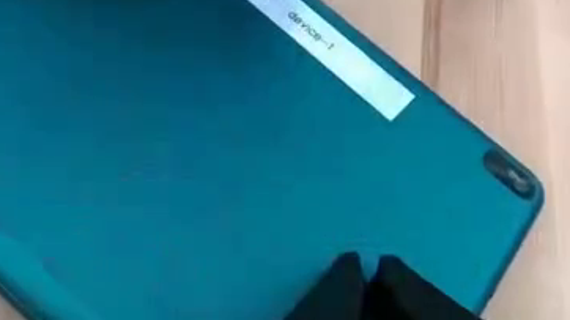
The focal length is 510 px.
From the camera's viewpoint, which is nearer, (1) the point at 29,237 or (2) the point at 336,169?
(1) the point at 29,237

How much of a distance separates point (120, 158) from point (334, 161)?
0.050 m

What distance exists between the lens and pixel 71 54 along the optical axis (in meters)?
0.122

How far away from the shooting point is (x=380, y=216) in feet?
0.398

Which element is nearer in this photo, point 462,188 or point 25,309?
point 25,309

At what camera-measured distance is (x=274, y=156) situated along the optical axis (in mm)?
124

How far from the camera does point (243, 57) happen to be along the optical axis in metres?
0.134

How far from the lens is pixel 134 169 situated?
0.115 metres

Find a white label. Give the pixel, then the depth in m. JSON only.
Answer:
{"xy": [312, 30], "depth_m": 0.143}

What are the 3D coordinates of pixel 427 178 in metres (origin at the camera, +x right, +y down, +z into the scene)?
(0.037, 0.005, 0.129)

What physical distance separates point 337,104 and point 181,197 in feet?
0.155

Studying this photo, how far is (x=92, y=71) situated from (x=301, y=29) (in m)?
0.055

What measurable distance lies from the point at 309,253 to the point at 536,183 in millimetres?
69

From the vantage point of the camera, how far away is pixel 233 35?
0.136 metres

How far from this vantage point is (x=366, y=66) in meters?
0.141

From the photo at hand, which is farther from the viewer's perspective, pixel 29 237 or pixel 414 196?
pixel 414 196

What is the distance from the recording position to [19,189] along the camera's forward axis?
107 millimetres

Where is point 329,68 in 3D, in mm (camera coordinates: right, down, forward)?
(12, -24, 139)
